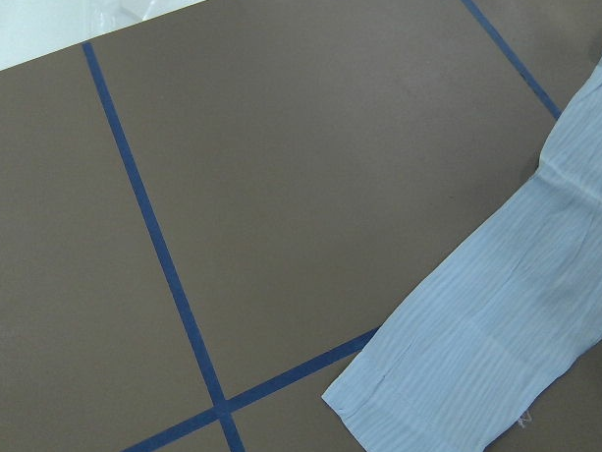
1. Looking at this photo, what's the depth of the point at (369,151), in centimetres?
Maybe 43.9 cm.
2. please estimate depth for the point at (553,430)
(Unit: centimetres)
Somewhere near 35.2 cm.
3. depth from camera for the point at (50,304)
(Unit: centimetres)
38.3 cm, roughly.
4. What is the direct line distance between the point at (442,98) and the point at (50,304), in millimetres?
Somewhere around 410 mm.
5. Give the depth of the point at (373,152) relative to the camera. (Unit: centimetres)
Close to 43.8 cm.
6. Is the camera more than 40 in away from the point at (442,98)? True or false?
false
